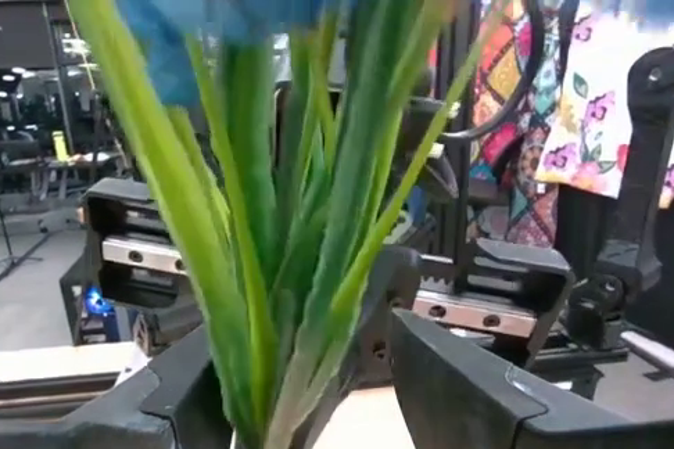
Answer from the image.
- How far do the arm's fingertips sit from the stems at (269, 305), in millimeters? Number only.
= 36
